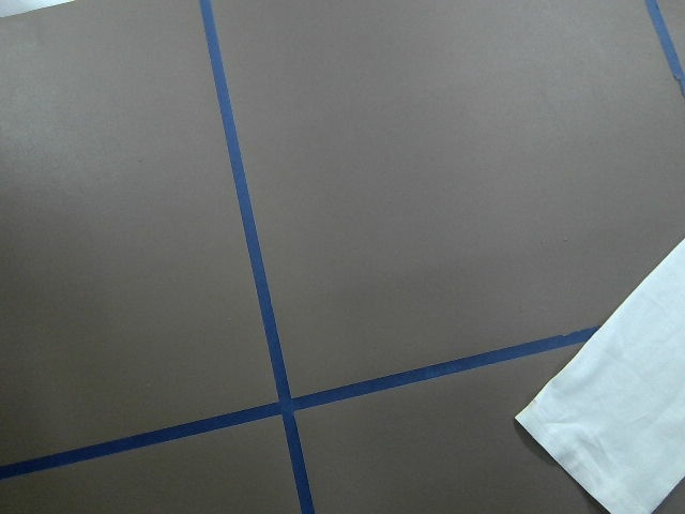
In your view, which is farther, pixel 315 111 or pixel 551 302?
pixel 315 111

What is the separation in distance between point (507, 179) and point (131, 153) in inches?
12.90

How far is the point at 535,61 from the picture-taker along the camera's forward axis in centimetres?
44.5

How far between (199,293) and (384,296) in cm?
15.4

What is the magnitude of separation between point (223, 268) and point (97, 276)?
0.345 feet

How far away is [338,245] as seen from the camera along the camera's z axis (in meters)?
0.420

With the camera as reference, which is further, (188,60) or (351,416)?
(188,60)

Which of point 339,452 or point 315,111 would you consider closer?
point 339,452

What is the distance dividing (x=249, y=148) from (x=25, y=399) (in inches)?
10.90

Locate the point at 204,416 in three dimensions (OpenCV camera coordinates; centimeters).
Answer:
(-11.0, 12.5, 39.8)

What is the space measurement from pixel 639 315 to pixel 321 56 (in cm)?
35.1

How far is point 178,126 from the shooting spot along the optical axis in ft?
1.438

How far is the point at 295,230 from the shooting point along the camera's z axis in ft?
1.386

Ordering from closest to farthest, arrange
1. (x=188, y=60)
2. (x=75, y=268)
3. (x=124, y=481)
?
(x=124, y=481) < (x=75, y=268) < (x=188, y=60)

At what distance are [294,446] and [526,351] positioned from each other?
7.90 inches

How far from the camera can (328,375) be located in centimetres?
40.3

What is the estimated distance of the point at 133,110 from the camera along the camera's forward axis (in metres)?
0.441

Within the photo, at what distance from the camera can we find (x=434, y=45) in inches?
17.66

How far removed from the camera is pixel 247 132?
1.434 feet

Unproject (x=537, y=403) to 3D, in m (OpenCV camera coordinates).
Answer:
(0.155, 0.114, 0.397)

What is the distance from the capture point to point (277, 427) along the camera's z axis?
0.397 metres

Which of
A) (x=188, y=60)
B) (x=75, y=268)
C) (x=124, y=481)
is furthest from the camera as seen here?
(x=188, y=60)

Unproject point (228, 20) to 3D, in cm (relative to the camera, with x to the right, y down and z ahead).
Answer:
(-10.5, -21.8, 45.4)
